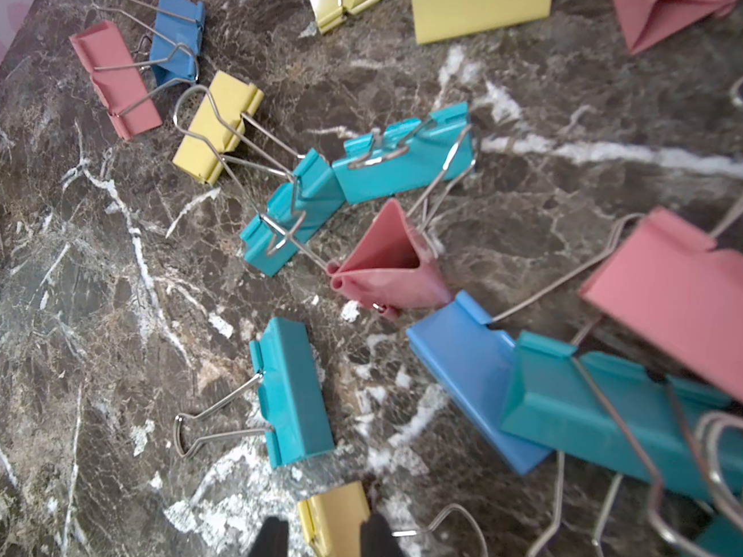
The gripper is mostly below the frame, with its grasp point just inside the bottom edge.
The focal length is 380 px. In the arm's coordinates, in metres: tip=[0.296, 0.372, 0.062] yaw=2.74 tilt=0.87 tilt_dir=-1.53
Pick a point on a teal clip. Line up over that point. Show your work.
Teal clip: at (296, 391)
Where the gripper would land: (380, 510)
Error right in the picture ≈ -0.025 m
Error up in the picture ≈ 0.038 m
Picture right, in the arm's axes = (cos(yaw), sin(yaw)) = (cos(2.74), sin(2.74)) = (-0.920, 0.391)
Picture up, in the arm's axes = (-sin(yaw), cos(yaw)) = (-0.391, -0.920)
Move = error right · picture right + error up · picture up = -0.025 · (-0.920, 0.391) + 0.038 · (-0.391, -0.920) = (0.008, -0.045) m
Target = tip + move = (0.296, 0.372) + (0.008, -0.045) = (0.304, 0.327) m
Length of the move = √(0.008² + (-0.045)²) = 0.046 m
Lined up before the move (within 0.02 m)? 0.046 ≥ 0.02, so no
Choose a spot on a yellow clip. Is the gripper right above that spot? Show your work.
Yellow clip: at (333, 500)
Where the gripper would land: (380, 510)
Error right in the picture ≈ -0.010 m
Error up in the picture ≈ 0.004 m
Picture right, in the arm's axes = (cos(yaw), sin(yaw)) = (cos(2.74), sin(2.74)) = (-0.920, 0.391)
Picture up, in the arm's axes = (-sin(yaw), cos(yaw)) = (-0.391, -0.920)
Move = error right · picture right + error up · picture up = -0.010 · (-0.920, 0.391) + 0.004 · (-0.391, -0.920) = (0.008, -0.008) m
Target = tip + move = (0.296, 0.372) + (0.008, -0.008) = (0.304, 0.364) m
Length of the move = √(0.008² + (-0.008)²) = 0.011 m
Lined up (within 0.02 m)? 0.011 < 0.02, so yes
